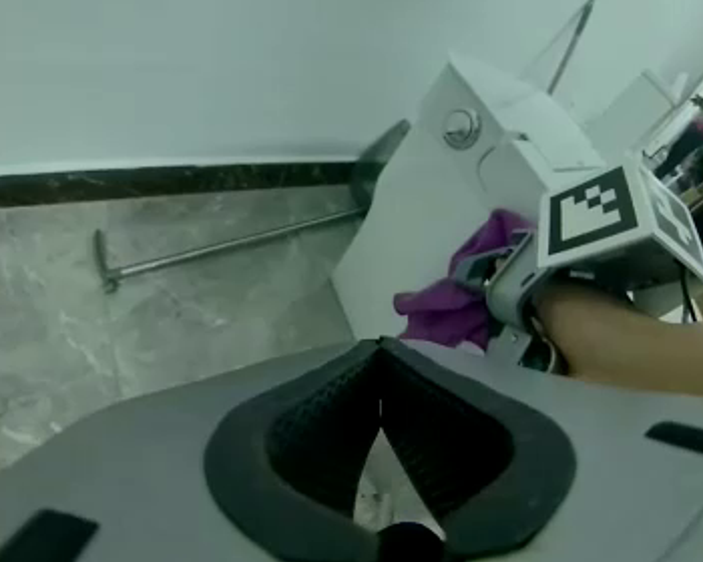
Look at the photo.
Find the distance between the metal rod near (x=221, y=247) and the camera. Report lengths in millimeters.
The depth is 624 mm.

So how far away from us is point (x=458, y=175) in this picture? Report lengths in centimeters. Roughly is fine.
I'd say 32 cm.

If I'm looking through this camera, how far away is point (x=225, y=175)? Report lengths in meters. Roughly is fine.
Close to 0.63 m.

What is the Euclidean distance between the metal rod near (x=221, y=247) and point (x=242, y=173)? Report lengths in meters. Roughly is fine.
I'd say 0.18 m.

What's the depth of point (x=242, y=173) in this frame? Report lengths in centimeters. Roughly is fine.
That's 65 cm.

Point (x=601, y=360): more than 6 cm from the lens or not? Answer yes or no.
Yes.

